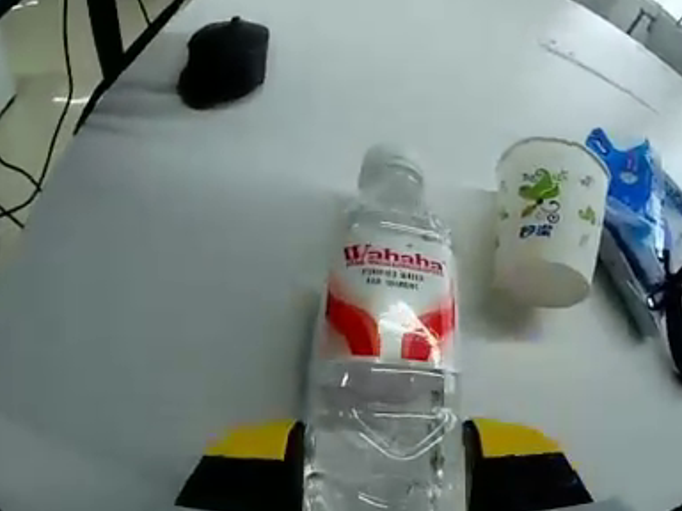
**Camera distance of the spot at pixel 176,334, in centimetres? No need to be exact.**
16 centimetres

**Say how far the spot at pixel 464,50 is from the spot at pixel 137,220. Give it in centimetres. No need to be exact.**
35 centimetres

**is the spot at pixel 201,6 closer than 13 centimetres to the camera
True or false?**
false

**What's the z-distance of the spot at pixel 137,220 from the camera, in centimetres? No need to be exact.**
18 centimetres

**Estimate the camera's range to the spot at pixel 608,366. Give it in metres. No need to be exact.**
0.18 metres

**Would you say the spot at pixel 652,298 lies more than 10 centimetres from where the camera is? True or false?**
true

